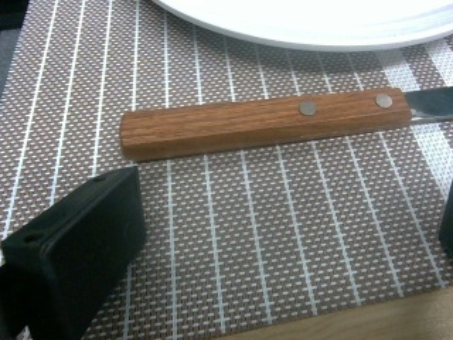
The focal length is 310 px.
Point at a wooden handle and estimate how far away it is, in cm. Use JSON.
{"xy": [193, 131], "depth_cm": 9.8}
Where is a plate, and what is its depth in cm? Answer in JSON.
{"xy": [254, 24], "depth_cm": 11.4}
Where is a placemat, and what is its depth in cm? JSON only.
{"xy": [293, 225], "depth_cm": 9.6}
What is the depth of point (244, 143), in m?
0.103
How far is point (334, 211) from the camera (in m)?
0.098
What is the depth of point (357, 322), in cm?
8.3
